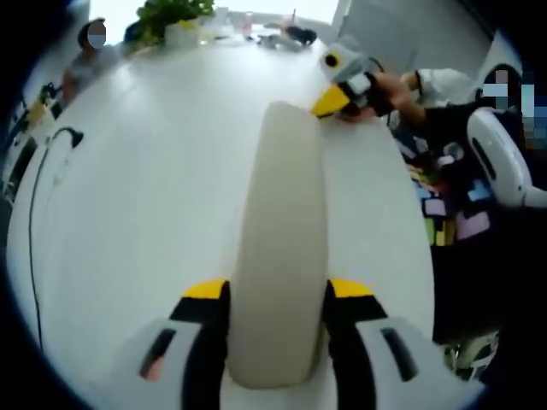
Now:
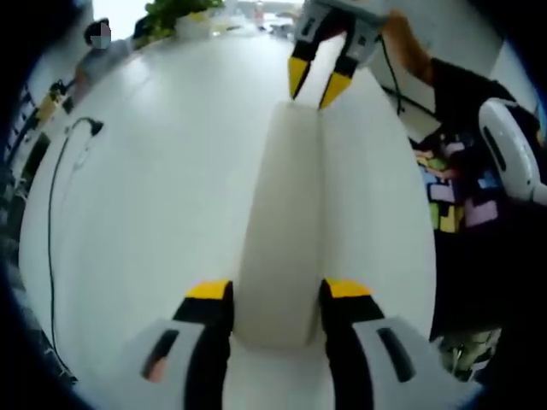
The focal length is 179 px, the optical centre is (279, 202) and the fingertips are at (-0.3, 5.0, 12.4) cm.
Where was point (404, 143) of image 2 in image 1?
[397, 156]
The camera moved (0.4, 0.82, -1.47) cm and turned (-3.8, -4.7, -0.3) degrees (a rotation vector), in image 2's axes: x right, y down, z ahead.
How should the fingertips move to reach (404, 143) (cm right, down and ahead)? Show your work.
In image 1: (397, 156)
Lens distortion: too large to triangulate
Depth by eye ≈ 22.0 cm
Right of the camera ≈ 19.8 cm
Down from the camera ≈ -9.2 cm
From the fingertips = (right, down, depth) − fingertips = (19.8, -9.2, 22.0) − (-0.3, 5.0, 12.4) = (20.1, -14.2, 9.6) cm
Between the fingers? no
